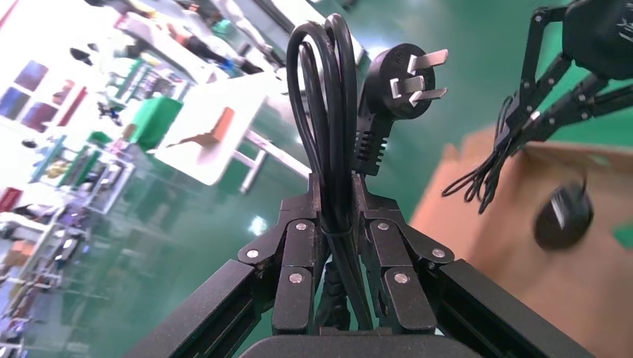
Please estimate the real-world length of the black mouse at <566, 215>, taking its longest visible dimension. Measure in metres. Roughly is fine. 0.10 metres
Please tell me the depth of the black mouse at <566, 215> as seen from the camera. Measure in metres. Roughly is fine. 0.41 metres
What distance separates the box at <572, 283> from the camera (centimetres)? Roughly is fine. 40 centimetres
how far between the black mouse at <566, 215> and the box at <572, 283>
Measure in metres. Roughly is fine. 0.08 metres
